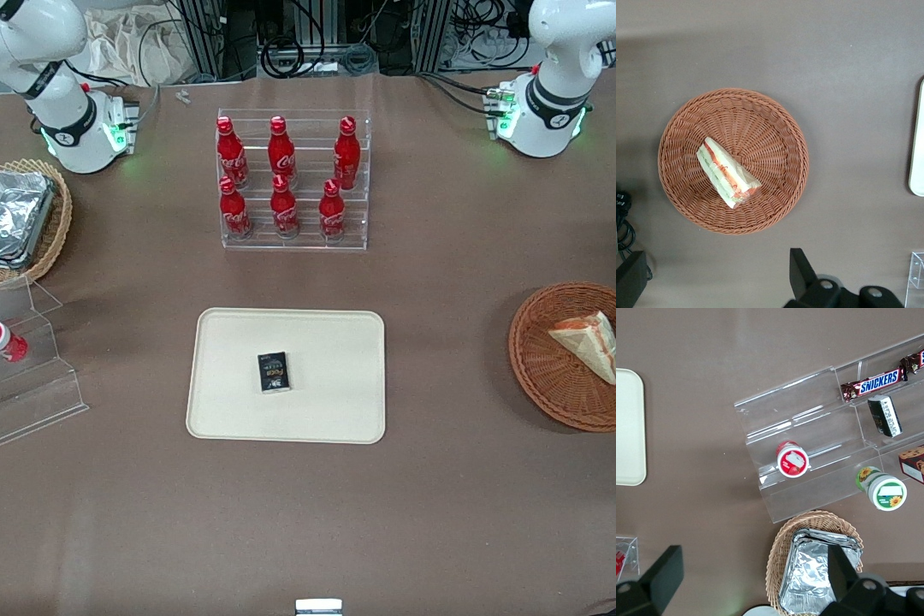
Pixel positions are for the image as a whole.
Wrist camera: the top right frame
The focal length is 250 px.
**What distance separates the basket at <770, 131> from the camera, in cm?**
52.0 cm.

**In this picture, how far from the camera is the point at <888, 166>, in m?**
0.557 m.

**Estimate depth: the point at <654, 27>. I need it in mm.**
473 mm.

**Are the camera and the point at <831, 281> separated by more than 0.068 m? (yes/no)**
Yes.

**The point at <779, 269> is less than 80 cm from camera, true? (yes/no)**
Yes.

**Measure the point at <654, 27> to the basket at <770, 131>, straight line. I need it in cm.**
30.8 cm.

